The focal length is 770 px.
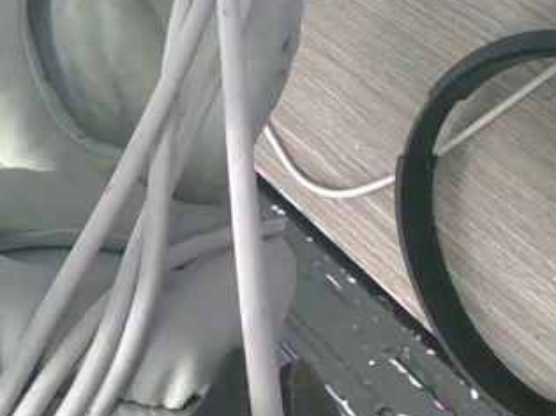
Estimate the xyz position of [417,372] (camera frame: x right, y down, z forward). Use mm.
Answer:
(66, 78, 354)

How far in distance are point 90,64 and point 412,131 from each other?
16.1cm

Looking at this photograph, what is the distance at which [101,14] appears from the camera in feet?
0.632

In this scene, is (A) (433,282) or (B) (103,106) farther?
(A) (433,282)

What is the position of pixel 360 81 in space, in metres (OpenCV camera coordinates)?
(0.040, -0.059, 0.371)

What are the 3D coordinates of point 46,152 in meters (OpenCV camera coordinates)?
(-0.062, -0.014, 0.207)

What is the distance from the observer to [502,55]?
0.288 meters

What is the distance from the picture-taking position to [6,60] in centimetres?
20.0

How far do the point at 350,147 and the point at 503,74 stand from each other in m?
0.084

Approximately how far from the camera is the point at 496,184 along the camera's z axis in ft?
1.067

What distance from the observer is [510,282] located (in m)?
0.322

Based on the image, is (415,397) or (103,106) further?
(415,397)

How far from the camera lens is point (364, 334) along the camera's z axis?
373 mm

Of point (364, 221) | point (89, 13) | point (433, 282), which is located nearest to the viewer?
point (89, 13)

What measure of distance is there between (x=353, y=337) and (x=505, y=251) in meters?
0.093

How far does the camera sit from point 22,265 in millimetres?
160

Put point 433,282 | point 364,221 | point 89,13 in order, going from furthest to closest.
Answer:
point 364,221 > point 433,282 > point 89,13

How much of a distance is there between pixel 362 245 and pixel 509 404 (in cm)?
10.6

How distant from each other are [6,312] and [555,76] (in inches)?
9.37

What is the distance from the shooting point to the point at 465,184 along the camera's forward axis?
335 mm

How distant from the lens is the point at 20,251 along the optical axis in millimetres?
171

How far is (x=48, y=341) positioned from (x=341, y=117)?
0.826 ft

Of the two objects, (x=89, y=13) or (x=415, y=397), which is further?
(x=415, y=397)
